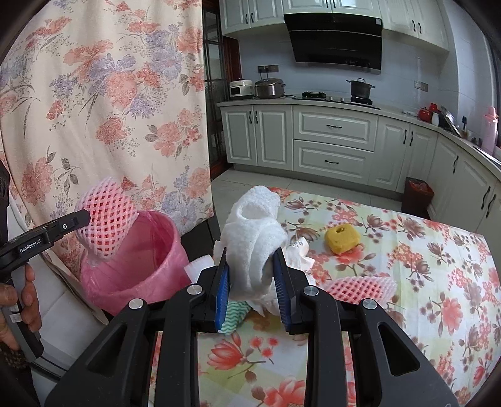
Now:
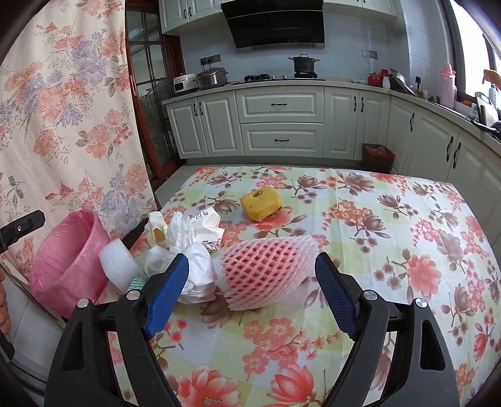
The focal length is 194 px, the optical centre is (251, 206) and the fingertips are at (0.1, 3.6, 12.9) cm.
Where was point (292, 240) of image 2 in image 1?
[381, 280]
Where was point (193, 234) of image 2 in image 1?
[298, 264]
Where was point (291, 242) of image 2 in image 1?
[380, 282]
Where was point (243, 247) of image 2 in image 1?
[347, 283]
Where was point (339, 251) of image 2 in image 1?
[398, 288]
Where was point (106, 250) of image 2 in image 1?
[196, 265]
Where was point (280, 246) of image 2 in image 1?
[374, 285]
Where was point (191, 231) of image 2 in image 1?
[299, 263]
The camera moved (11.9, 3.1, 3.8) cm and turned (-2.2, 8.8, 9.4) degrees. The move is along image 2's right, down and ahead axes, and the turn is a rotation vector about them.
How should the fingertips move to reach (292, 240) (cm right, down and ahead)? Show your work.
In image 1: (381, 280)
Lens distortion: too large to triangulate
Depth by eye ≈ 21.0 cm
Right of the camera ≈ 4.6 cm
Down from the camera ≈ 3.7 cm
From the fingertips = (right, down, depth) − fingertips = (4.6, 3.7, 21.0) − (0.1, 3.6, 12.9) = (4.5, 0.1, 8.1) cm
If I closed now, would that point be between the fingertips? no
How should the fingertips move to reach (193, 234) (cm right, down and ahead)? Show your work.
In image 1: (298, 264)
Lens distortion: too large to triangulate
Depth by eye ≈ 24.3 cm
Right of the camera ≈ -7.7 cm
Down from the camera ≈ 3.5 cm
From the fingertips = (right, down, depth) − fingertips = (-7.7, 3.5, 24.3) − (0.1, 3.6, 12.9) = (-7.8, -0.1, 11.4) cm
If I closed now, would that point be between the fingertips? no
